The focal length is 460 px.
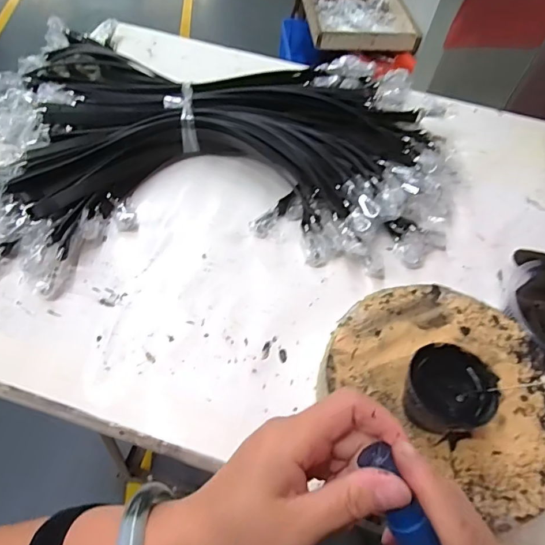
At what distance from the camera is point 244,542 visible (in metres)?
0.212

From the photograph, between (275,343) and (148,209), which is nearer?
(275,343)

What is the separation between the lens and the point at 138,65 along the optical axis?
639 mm

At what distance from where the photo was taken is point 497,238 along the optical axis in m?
0.561

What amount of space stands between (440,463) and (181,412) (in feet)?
0.701

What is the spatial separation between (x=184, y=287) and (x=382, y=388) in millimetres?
219

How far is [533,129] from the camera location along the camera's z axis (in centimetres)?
68.1

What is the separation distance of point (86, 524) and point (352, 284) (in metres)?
0.333

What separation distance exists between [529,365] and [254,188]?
340 millimetres

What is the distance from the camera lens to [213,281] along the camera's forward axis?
0.485 metres

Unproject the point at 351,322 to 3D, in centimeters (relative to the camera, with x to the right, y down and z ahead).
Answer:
(6.9, 4.4, 41.2)

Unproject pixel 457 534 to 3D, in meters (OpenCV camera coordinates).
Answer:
(0.078, 0.111, 0.201)

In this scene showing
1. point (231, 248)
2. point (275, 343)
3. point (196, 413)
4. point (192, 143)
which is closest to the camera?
point (196, 413)

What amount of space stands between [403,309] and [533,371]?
11.6cm

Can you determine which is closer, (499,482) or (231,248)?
(499,482)

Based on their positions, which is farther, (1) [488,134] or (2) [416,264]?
(1) [488,134]

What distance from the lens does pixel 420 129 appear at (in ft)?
2.029

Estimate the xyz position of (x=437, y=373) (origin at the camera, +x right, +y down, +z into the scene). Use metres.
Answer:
(0.121, 0.074, 0.346)

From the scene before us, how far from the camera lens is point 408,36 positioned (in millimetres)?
1631

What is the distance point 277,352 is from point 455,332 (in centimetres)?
16.2

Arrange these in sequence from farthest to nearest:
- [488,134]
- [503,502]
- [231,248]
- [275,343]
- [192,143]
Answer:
[488,134]
[192,143]
[231,248]
[275,343]
[503,502]

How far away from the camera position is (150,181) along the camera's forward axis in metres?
0.549

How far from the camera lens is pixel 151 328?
1.460 ft
